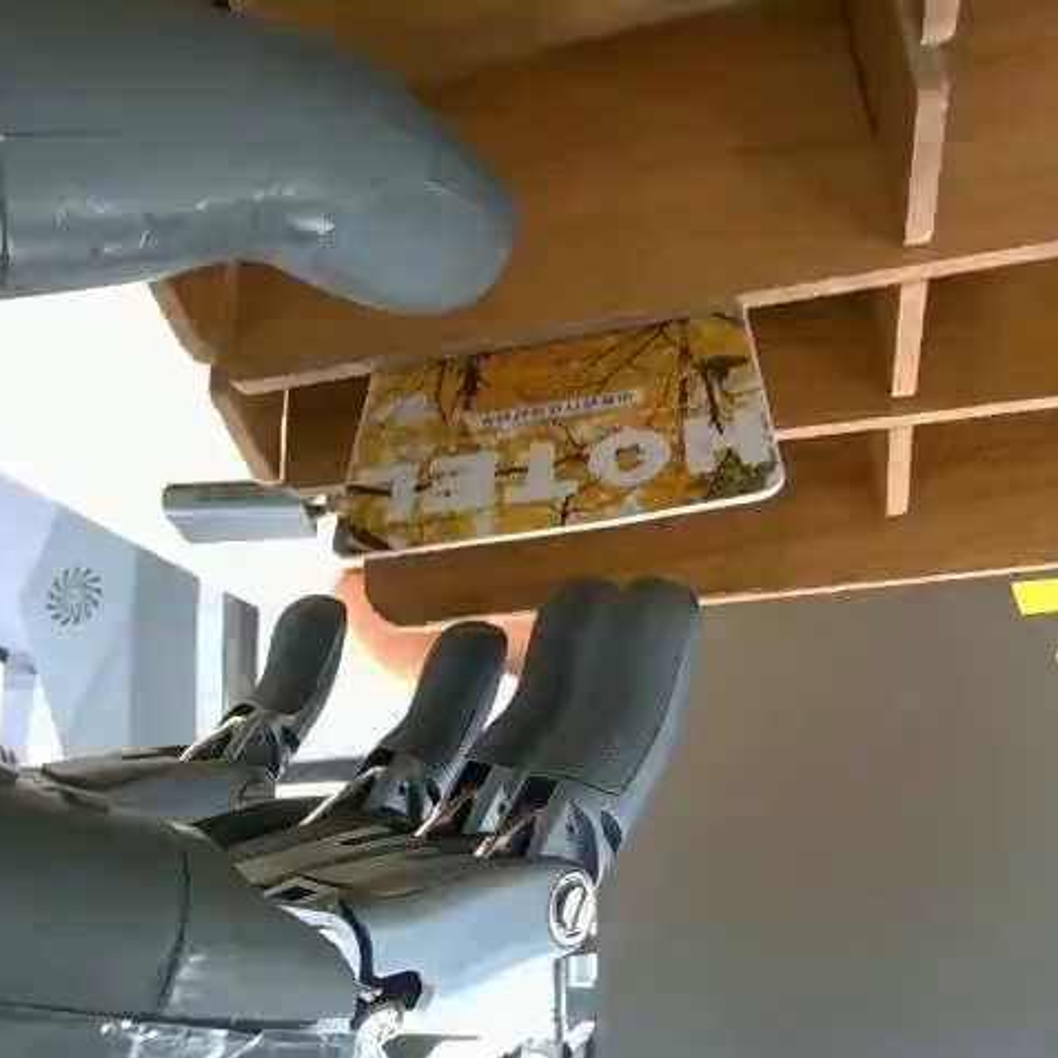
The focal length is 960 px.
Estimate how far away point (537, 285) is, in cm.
13.8
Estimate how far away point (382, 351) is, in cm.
14.1
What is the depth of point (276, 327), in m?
0.147
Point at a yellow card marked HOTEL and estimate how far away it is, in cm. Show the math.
Position in the image: (564, 435)
Endpoints: (347, 470), (765, 401)
Size in the image = sqrt((765 - 347)^2 + (470 - 401)^2) = 424 px
True size: about 5.4 cm
Distance = focal length * true size / size in the image = 960 * 5.4 / 424 = 12.2 cm
